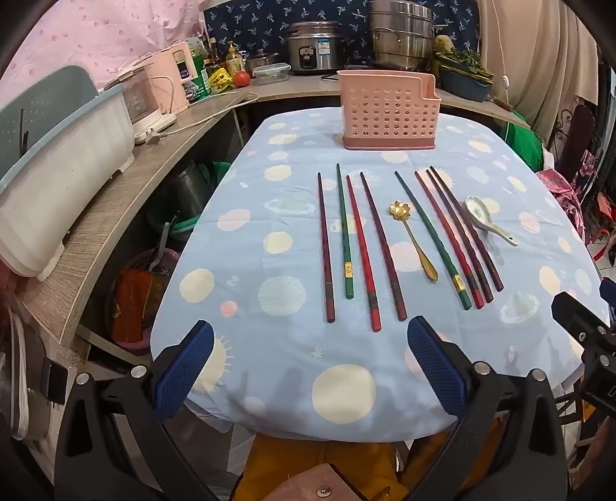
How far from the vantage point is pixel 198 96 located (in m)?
0.69

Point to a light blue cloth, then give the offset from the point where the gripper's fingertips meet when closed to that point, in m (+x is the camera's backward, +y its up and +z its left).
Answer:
(270, 347), offset (-0.072, -0.054, 0.035)

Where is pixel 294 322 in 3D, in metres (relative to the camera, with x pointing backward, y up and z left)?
(-0.216, -0.069, 0.014)

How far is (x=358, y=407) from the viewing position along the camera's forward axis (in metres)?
0.16

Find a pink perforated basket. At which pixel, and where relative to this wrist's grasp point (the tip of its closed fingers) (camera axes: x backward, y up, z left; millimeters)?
(389,110), offset (-211, 276, -140)

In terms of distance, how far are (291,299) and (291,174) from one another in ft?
0.73

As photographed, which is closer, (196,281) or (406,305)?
(406,305)

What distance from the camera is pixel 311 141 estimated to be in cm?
45.0

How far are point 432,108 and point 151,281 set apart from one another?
677mm

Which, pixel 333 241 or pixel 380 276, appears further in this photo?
pixel 333 241

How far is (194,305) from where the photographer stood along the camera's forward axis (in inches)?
9.38

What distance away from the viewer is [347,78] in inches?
12.05

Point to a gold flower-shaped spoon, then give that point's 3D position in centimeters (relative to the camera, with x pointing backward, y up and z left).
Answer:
[414, 237], at (-26.4, 1.5, -12.7)

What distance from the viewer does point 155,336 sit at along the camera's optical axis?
0.22 m

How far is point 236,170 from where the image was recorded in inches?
16.02

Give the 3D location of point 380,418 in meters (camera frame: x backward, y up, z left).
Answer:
(-0.152, -0.138, -0.059)

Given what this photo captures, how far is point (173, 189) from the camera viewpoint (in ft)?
1.85

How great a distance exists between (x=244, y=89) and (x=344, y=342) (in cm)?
95.7

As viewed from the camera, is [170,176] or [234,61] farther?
[234,61]

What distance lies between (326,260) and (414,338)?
6.31 inches
